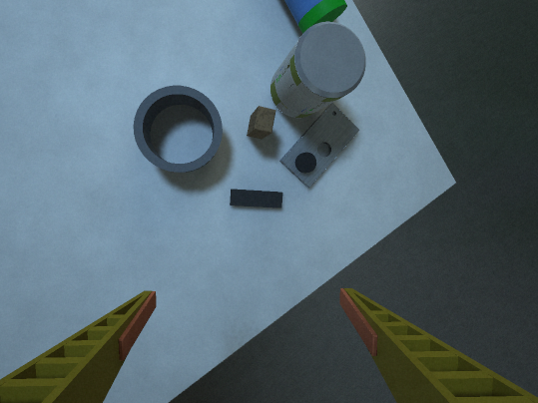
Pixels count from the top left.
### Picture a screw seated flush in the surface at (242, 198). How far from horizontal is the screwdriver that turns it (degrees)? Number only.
90

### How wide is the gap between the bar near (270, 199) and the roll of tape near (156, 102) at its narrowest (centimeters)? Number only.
4

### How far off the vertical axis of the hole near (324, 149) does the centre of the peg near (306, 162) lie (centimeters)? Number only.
3

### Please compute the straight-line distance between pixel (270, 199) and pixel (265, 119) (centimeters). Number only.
11

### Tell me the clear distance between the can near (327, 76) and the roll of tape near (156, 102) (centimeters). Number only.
8

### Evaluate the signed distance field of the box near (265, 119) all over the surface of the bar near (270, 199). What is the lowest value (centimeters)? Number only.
7

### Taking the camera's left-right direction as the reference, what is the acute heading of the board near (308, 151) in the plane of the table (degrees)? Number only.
48

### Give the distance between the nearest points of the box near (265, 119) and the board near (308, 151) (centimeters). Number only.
4

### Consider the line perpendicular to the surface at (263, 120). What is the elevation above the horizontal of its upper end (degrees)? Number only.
90

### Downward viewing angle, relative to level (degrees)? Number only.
76

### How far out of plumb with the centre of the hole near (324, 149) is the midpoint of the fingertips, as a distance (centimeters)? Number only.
17

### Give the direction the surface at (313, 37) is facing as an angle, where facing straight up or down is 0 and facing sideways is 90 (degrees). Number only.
1

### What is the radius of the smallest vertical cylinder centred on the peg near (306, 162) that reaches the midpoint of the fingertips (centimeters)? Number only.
14

